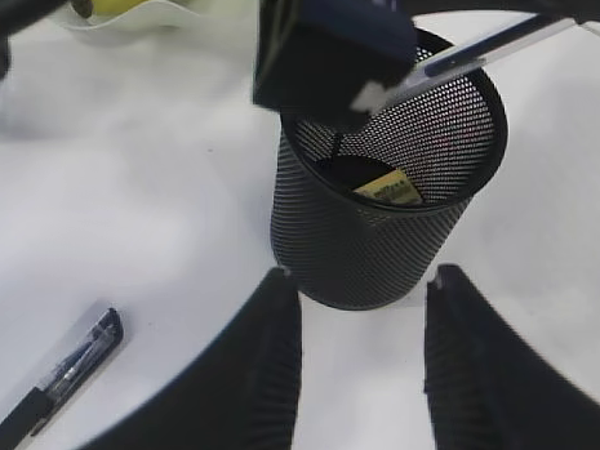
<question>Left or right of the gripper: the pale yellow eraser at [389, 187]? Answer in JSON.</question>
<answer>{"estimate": "right"}</answer>
